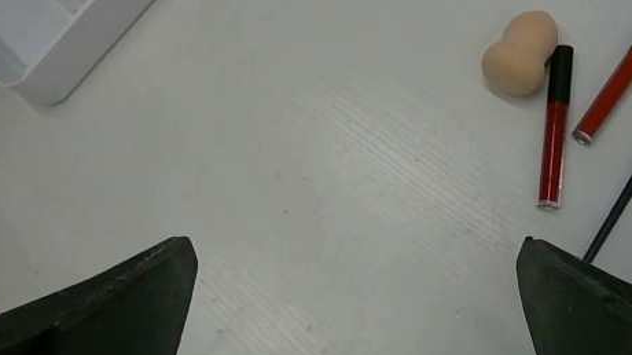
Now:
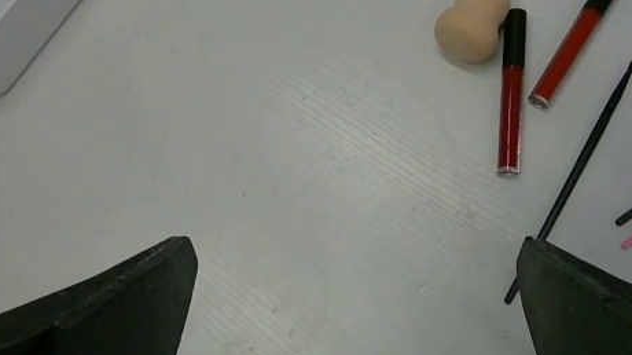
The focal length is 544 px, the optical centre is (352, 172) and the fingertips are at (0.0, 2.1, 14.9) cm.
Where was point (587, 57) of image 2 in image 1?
out of view
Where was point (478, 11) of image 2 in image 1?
[526, 46]
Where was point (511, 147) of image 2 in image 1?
[552, 181]
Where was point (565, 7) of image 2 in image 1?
[612, 46]
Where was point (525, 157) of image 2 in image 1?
[566, 192]
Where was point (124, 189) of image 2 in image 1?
[169, 199]
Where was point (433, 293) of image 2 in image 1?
[466, 321]
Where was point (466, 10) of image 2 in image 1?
[514, 44]
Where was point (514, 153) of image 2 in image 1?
[555, 187]
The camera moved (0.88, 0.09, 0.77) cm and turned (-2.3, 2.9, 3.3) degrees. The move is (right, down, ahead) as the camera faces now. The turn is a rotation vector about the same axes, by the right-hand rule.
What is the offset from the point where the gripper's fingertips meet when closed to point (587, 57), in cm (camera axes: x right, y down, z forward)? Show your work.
In image 1: out of view, so can't triangulate
Estimated depth ≈ 33.0 cm
Right of the camera ≈ 14.4 cm
Down from the camera ≈ -7.1 cm
Offset = (right, down, depth) − fingertips = (14.4, -7.1, 33.0) − (0.0, 2.1, 14.9) = (14.4, -9.2, 18.1) cm
Would closing now pinch that exact spot? no
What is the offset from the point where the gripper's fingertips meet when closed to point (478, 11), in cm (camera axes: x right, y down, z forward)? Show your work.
In image 1: (526, 46)
Lens distortion: small
Corrected for the turn = (526, 46) rotated by (2.3, -2.9, -3.3) degrees = (490, 16)
Parallax in x = 490 − 478 = 12 px
Pixels from centre = 490 − 352 = 138 px
Depth = (focal length × move right − pixels from centre × move ahead) ÷ parallax = (544 × 0.88 − 138 × 0.77) ÷ 12 = (478.72 − 106.26) ÷ 12 = 372.46 ÷ 12 = 31.0 cm
Right of the camera = (x − centre x) × depth ÷ focal length = (478 − 352) × 31.0 ÷ 544 = 7.2 cm
Down from the camera = (y − centre y) × depth ÷ focal length = (11 − 172) × 31.0 ÷ 544 = -9.2 cm
Offset = (right, down, depth) − fingertips = (7.2, -9.2, 31.0) − (0.0, 2.1, 14.9) = (7.2, -11.3, 16.1) cm
Would closing now pinch that exact spot? no
